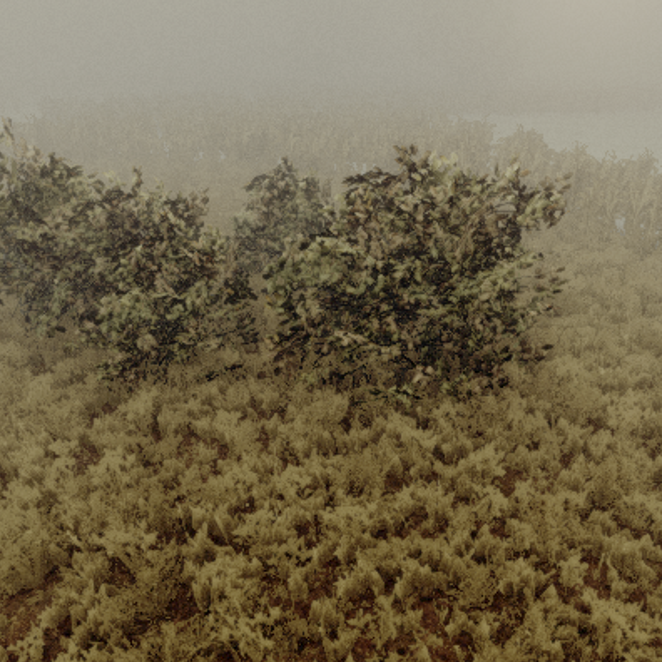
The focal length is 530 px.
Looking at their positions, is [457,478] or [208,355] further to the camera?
[208,355]

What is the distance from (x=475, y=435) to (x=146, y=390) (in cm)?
485

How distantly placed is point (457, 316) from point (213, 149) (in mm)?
22778

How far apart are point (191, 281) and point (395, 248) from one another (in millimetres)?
3411

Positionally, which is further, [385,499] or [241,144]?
[241,144]

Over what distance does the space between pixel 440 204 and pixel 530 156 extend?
14105 millimetres

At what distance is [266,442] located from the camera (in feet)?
25.2

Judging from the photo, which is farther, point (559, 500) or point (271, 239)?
point (271, 239)

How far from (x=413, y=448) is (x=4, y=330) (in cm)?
766

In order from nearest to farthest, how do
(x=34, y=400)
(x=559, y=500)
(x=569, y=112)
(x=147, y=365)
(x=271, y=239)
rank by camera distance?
1. (x=559, y=500)
2. (x=34, y=400)
3. (x=147, y=365)
4. (x=271, y=239)
5. (x=569, y=112)

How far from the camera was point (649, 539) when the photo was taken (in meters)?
5.34

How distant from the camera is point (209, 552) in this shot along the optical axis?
19.3ft

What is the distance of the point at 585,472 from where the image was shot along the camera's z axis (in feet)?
19.9

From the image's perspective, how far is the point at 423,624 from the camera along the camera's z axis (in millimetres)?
4981

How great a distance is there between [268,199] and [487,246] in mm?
4754

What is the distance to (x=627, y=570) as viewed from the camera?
17.0 feet

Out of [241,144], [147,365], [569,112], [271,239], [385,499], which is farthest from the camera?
[569,112]

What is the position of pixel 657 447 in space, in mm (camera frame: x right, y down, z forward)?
(4420, 1574, 6745)

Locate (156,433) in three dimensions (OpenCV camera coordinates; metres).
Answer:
(-2.52, 1.53, 8.03)

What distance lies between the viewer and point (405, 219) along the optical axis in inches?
296

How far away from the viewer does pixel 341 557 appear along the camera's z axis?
552cm

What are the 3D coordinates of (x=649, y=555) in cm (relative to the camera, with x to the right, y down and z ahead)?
(348, 246, 539)

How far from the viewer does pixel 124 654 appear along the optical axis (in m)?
4.54
